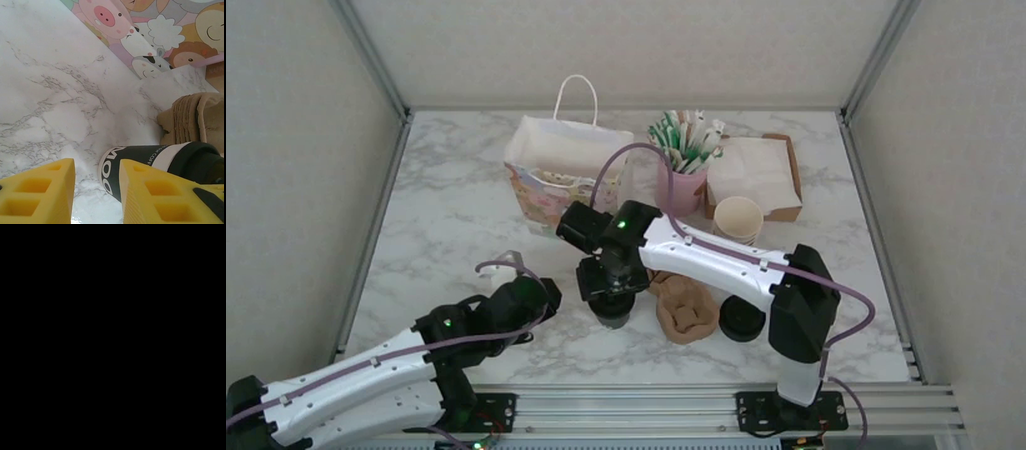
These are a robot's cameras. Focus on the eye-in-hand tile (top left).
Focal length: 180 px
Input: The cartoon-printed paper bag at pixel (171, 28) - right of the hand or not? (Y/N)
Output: Y
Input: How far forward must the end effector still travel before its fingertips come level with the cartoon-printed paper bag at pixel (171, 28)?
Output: ~13.9 centimeters
